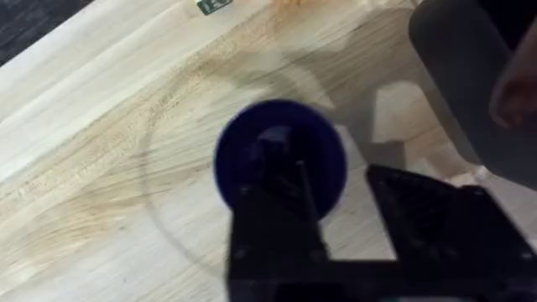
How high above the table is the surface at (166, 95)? about 0 cm
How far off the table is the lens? about 27 cm
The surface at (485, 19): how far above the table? about 11 cm
